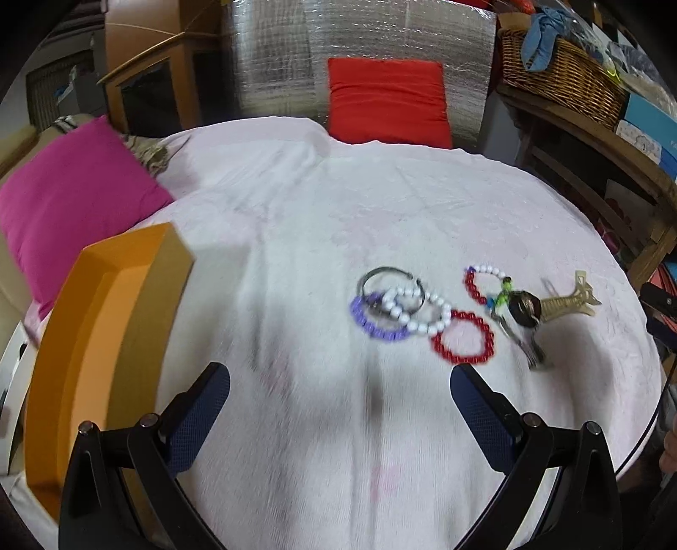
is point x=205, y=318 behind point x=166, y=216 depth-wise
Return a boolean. False
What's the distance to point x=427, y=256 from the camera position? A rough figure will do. 28 cm.
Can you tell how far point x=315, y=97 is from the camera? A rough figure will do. 78 cm.
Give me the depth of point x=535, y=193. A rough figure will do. 44 cm.
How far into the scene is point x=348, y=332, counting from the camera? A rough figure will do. 23 cm.
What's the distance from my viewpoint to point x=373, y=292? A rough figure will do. 25 cm.
